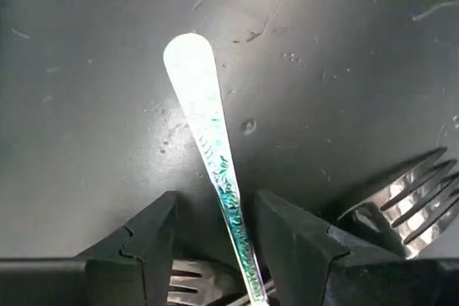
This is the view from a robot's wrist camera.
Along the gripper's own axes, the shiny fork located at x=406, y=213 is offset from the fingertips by seven centimetres to the right, zero centimetres down and one centimetre back.
